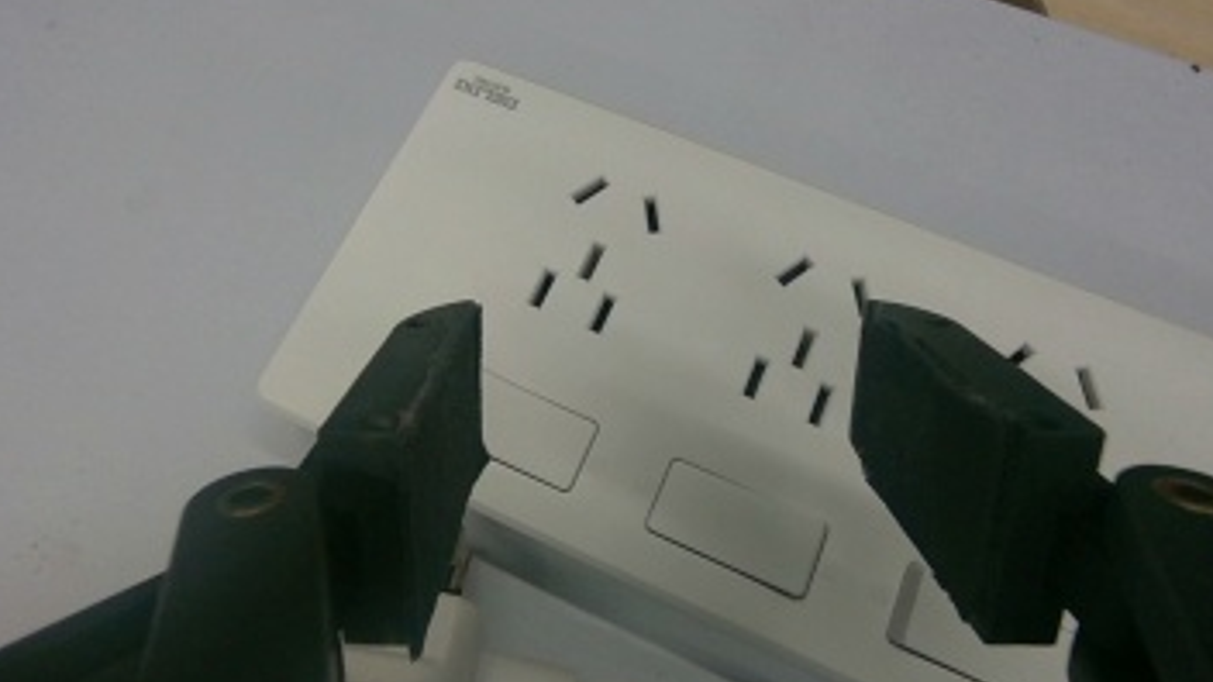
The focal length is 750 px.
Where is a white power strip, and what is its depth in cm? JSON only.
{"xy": [666, 270], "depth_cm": 14.7}
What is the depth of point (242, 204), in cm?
18.2
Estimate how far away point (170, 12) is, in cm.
20.3
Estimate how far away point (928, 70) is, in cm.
19.2
